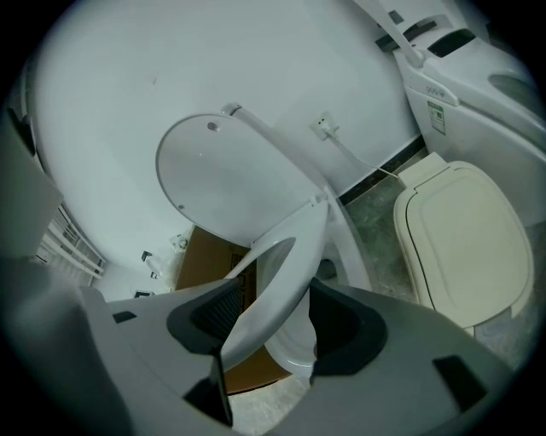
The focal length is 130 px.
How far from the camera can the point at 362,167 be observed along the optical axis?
0.52 metres

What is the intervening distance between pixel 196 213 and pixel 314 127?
0.51 m

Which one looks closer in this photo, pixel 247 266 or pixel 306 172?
pixel 306 172

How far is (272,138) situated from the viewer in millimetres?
256

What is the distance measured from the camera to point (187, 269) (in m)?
0.39

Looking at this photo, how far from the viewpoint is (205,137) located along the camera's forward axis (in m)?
0.22

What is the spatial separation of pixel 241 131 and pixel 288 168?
123 millimetres

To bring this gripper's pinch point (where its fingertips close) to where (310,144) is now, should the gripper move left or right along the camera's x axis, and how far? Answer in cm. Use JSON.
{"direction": "right", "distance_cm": 15.4}

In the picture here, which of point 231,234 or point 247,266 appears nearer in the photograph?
point 231,234

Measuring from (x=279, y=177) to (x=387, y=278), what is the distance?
583mm

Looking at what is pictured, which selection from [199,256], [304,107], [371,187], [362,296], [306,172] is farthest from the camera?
[371,187]

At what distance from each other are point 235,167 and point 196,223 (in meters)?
0.27

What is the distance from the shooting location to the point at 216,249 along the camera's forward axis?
0.51m

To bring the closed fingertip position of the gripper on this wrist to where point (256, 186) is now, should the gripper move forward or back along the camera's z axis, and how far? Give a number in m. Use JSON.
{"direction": "forward", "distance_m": 0.200}

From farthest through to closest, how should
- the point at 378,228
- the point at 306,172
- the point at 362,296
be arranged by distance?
the point at 378,228 → the point at 306,172 → the point at 362,296

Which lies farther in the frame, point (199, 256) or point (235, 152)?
point (199, 256)

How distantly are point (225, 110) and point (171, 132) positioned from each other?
0.13m

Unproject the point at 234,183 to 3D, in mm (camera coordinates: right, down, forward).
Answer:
(-95, -83, 302)

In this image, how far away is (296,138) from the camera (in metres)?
0.43

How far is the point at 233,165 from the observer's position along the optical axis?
26.8 cm

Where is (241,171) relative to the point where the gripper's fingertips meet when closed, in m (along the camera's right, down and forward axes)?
(-0.063, -0.157, 0.171)

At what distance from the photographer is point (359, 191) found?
62.4 cm

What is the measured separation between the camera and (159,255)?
1.17m

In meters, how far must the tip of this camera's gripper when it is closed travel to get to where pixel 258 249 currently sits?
0.33

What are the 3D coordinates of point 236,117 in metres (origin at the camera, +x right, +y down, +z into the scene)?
(-0.070, -0.194, 0.207)

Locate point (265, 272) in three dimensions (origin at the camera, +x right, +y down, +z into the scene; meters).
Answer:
(-0.024, 0.184, 0.413)

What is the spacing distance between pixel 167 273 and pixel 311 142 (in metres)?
0.74
